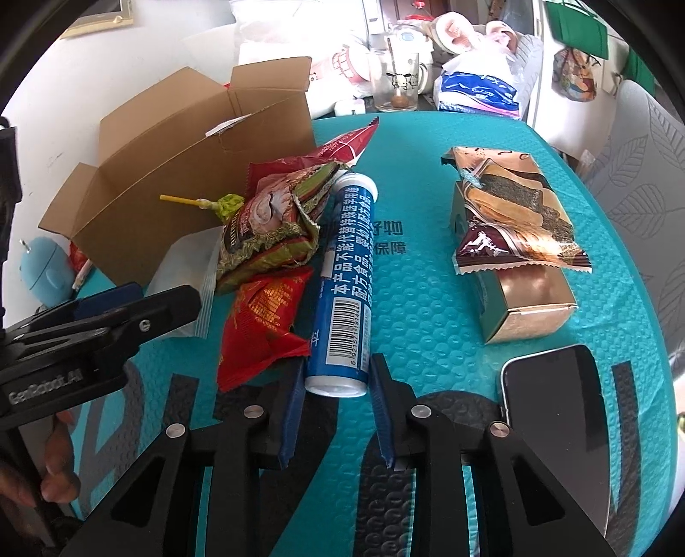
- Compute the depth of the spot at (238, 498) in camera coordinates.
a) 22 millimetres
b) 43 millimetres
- b
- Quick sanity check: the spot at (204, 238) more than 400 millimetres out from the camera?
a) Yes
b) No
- b
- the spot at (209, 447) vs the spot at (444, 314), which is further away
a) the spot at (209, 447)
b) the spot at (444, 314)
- b
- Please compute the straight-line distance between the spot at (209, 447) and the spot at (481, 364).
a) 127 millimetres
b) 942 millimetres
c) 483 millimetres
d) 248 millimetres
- a
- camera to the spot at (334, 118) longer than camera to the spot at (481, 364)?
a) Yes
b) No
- a
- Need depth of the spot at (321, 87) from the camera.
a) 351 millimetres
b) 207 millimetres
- a
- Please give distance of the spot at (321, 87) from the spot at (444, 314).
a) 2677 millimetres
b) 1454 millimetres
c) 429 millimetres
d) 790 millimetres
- c
